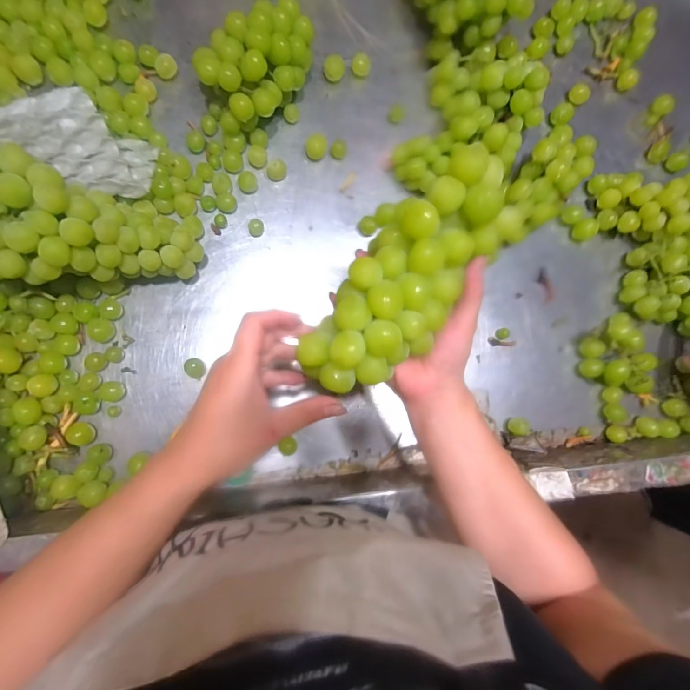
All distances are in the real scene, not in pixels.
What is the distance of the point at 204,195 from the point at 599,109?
579 mm

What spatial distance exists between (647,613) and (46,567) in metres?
1.829

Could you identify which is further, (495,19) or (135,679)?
(495,19)

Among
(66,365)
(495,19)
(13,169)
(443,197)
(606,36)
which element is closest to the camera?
(443,197)

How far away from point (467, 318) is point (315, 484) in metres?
0.262

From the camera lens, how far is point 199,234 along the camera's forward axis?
1.502ft

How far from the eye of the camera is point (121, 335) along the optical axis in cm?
43.4

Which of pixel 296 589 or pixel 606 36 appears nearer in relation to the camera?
pixel 296 589

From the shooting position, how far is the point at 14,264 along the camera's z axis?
34.0 centimetres

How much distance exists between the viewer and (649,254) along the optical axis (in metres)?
0.491

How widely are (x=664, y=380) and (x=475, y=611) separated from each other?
537mm

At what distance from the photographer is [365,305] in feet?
0.838

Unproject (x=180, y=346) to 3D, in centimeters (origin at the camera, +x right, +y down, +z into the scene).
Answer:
(-20.4, 0.2, 44.8)

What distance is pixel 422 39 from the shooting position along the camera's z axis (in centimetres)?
53.6

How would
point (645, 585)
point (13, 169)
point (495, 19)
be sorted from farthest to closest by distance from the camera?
1. point (645, 585)
2. point (495, 19)
3. point (13, 169)

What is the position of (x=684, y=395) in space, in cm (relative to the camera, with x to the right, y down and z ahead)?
(45.3, 6.9, 51.4)

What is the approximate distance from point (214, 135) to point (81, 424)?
1.277ft

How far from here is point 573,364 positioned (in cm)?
51.8

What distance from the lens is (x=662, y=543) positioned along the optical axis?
134.7cm

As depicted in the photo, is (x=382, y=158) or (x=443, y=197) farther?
(x=382, y=158)

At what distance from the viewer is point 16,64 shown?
431 millimetres

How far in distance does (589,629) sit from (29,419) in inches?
20.85

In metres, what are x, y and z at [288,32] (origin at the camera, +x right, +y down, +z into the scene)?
(-0.066, -0.359, 0.435)
